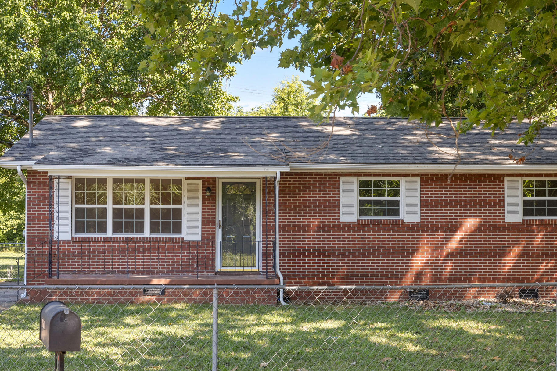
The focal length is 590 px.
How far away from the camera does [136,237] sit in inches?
542

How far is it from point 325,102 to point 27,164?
33.8ft

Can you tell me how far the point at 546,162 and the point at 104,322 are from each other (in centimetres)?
1038

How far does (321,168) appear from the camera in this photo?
44.9 feet

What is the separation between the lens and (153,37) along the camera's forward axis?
21.8 ft

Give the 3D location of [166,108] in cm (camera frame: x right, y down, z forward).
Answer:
(-461, -316, 2441)

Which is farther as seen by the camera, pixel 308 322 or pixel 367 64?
pixel 308 322

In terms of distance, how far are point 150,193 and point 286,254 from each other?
3.54 metres

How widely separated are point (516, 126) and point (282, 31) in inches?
492

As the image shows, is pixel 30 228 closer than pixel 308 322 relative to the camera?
No

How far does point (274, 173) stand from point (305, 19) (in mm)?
7598

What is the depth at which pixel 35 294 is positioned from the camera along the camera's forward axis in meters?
12.8

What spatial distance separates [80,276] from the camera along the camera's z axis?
12.9 m

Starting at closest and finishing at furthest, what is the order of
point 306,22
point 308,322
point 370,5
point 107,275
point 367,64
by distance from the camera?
point 367,64
point 370,5
point 306,22
point 308,322
point 107,275

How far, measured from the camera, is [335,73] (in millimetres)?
4268

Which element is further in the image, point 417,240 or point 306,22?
point 417,240

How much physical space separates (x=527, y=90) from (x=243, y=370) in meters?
5.28

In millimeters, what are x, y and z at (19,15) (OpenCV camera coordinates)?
(-8450, -5534, 19505)

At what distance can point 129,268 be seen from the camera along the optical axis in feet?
44.3

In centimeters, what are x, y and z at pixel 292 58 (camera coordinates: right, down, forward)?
(14, -131, 620)

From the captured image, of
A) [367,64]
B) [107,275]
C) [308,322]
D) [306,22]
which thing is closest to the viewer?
[367,64]

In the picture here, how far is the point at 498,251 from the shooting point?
46.4 ft

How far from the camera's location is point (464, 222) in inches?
558
